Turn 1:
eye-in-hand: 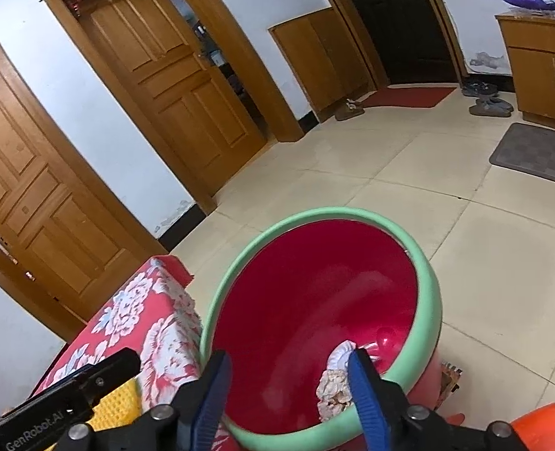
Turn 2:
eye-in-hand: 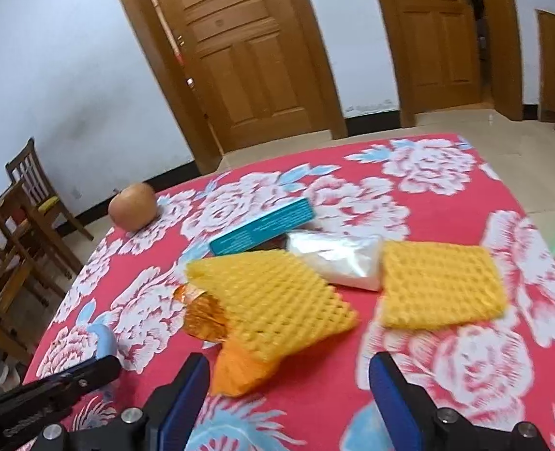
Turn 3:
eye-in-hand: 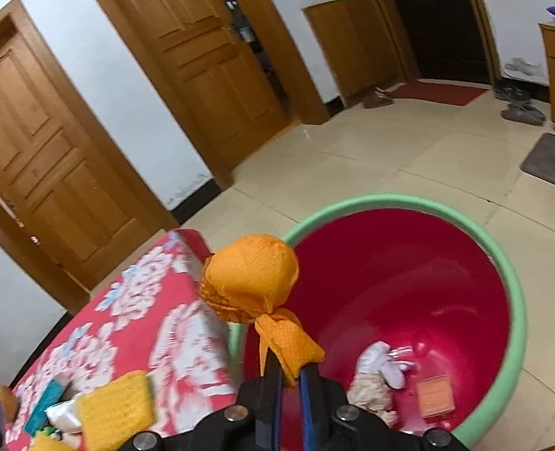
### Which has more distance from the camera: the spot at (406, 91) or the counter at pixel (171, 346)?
spot at (406, 91)

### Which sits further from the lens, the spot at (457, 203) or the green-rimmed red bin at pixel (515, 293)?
spot at (457, 203)

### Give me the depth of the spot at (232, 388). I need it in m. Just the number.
0.18

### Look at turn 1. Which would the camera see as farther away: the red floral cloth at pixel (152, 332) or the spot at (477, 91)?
spot at (477, 91)

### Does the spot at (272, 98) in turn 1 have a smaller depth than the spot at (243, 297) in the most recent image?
No.

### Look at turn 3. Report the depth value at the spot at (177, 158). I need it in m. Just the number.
1.74

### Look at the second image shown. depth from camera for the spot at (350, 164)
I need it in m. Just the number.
0.35

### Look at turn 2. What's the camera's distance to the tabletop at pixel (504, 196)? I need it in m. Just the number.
0.23

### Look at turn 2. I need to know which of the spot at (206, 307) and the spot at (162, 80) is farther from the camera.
spot at (162, 80)

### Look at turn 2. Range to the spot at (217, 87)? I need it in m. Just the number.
1.86

